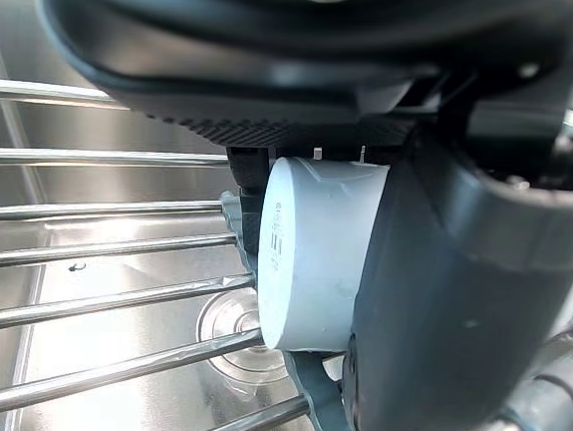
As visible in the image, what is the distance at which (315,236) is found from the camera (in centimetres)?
7.3

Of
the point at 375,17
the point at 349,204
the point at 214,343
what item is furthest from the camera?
the point at 214,343

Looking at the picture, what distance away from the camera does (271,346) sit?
8.6 cm

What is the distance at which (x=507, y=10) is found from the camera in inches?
1.50

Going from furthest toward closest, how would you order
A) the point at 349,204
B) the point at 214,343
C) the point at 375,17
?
the point at 214,343
the point at 349,204
the point at 375,17

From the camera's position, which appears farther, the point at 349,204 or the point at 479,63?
the point at 349,204

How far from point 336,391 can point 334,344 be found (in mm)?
21

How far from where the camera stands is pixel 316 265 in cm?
7.2

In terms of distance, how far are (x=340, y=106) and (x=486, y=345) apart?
47 mm

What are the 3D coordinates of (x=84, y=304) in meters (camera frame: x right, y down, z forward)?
(-0.091, 0.040, 0.138)

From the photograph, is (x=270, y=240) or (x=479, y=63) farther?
(x=270, y=240)

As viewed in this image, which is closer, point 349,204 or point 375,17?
point 375,17

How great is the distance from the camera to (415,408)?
5.2 cm

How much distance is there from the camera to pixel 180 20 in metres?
0.042

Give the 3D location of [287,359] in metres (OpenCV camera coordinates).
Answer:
(0.001, 0.047, 0.094)

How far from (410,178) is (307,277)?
35 millimetres

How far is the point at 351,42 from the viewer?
1.66 inches

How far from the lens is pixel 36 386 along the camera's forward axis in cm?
11.3

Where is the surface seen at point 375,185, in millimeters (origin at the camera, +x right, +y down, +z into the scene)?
(24, -8, 79)

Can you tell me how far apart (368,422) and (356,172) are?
6.0 centimetres

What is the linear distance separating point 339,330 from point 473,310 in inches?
1.51

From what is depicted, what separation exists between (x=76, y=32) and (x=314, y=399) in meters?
0.099

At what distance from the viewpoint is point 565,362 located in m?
0.054
